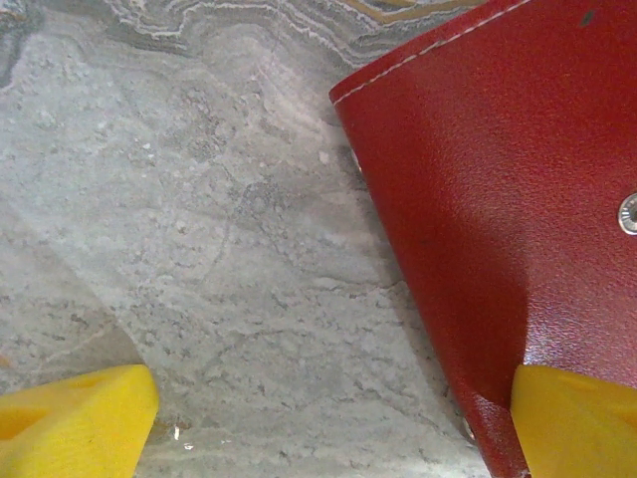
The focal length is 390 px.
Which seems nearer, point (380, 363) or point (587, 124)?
point (587, 124)

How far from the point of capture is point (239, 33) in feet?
0.296

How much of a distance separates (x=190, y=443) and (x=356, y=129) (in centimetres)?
8.4

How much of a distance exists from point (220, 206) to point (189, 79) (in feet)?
0.099

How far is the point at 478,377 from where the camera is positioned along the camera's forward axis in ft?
0.293

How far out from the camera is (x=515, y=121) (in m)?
0.077

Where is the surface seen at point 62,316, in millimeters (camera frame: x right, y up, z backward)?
(-61, -18, -90)

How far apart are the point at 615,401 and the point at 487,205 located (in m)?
0.042

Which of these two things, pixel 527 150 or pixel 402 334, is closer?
pixel 527 150

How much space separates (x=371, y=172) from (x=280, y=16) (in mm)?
44

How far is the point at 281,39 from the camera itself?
0.299 ft

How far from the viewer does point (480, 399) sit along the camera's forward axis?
0.091m

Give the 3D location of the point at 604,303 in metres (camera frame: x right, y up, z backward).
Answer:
(0.061, -0.014, -0.084)

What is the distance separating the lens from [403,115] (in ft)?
0.256

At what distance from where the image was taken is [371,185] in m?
0.085

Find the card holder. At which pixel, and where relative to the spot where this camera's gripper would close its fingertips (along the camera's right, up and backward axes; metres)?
[498, 199], offset (0.035, 0.043, 0.013)

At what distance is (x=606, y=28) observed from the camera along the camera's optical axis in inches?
2.96
